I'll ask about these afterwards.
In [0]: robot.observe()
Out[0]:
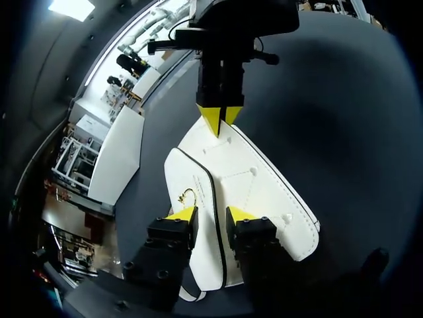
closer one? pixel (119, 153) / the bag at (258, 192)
The bag at (258, 192) is the nearer one.
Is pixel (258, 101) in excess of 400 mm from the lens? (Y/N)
N
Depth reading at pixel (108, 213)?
About 2674 mm from the camera.
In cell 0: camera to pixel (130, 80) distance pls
The camera is 3705 mm from pixel (130, 80).
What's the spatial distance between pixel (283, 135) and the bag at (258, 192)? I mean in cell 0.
The distance is about 107 mm.
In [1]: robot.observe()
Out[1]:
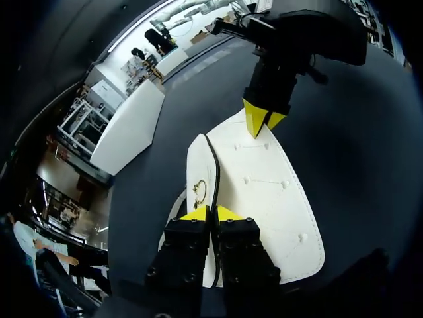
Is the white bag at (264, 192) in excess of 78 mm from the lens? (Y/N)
Y
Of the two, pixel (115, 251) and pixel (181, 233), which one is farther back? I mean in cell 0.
I'd go with pixel (115, 251).
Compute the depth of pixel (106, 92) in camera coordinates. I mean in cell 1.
Approximately 3286 mm.
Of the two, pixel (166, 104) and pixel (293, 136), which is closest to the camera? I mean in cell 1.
Pixel (293, 136), it seems.
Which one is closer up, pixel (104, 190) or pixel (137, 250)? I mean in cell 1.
Pixel (137, 250) is nearer the lens.
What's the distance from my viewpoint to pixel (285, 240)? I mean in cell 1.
About 88 mm from the camera.
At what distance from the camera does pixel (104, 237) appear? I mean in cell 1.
It's roughly 1872 mm from the lens.
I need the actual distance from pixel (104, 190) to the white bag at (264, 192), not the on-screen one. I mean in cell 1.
About 4071 mm.
